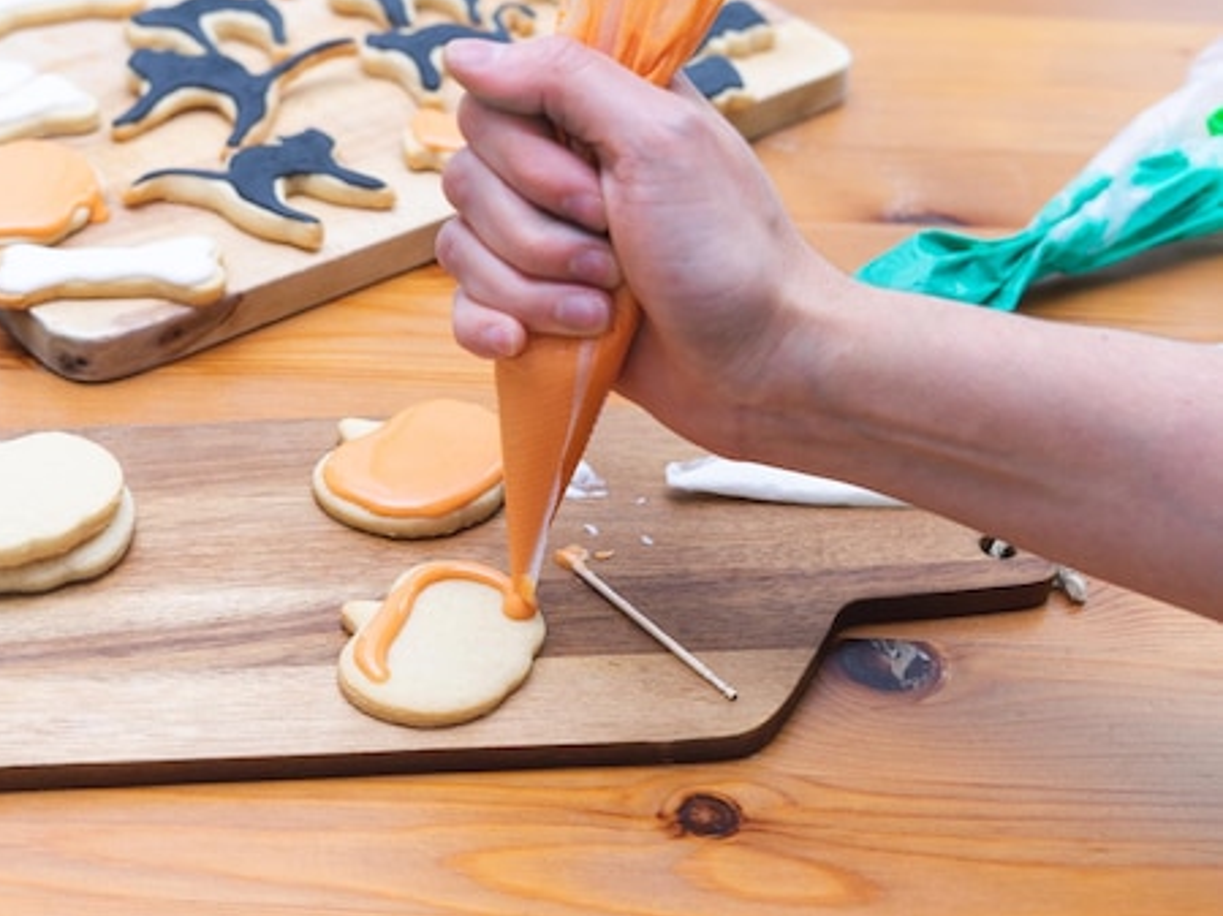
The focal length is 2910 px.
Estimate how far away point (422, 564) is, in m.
0.807
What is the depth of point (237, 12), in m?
1.049
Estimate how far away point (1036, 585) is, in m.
0.813
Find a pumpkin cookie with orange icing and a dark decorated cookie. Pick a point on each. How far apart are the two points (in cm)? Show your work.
Pumpkin cookie with orange icing: at (438, 645), depth ≈ 77.2 cm
Dark decorated cookie: at (270, 188), depth ≈ 94.3 cm
Gap in the image plane ≈ 14.3 cm
Depth gap = 94.3 − 77.2 = 17.1 cm
Total distance = √(gap in the image plane² + depth gap²) = √(14.3² + 17.1²) = 22.3 cm
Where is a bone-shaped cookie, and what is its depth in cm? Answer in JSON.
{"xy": [110, 273], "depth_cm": 89.9}
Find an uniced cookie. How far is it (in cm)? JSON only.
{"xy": [20, 512], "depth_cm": 79.2}
